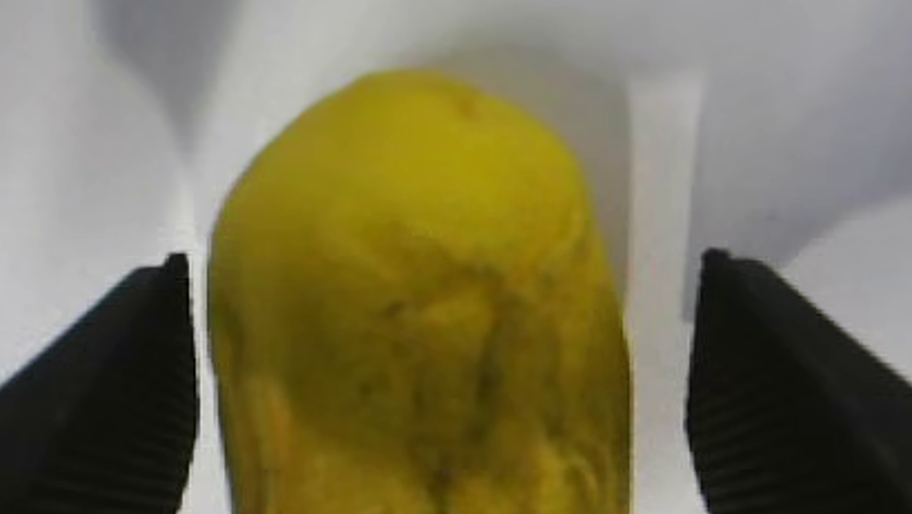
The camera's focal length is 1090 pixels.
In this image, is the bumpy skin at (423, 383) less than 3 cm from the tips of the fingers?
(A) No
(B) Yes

B

